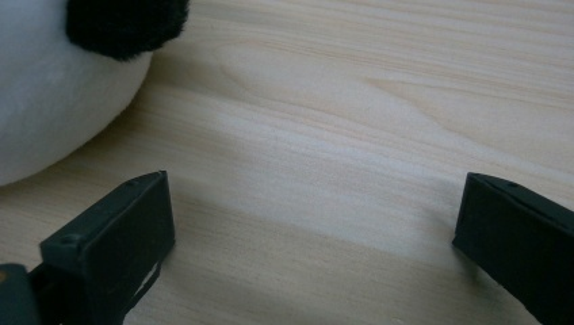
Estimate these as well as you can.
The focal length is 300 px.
Checking: how far is the spot at pixel x=279, y=48 from my camera right now in millimetres? Answer in JSON.
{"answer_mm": 139}

Please tell me the depth of the spot at pixel x=303, y=210 as seen from the camera. (Unit: millimetres) Answer in JSON.
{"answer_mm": 103}

Give the depth of the spot at pixel x=433, y=117 relative to the camera. (Unit: millimetres) Answer in JSON.
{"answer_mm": 120}

please estimate depth for the spot at pixel x=418, y=81
(Unit: millimetres) Answer in JSON.
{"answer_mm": 128}

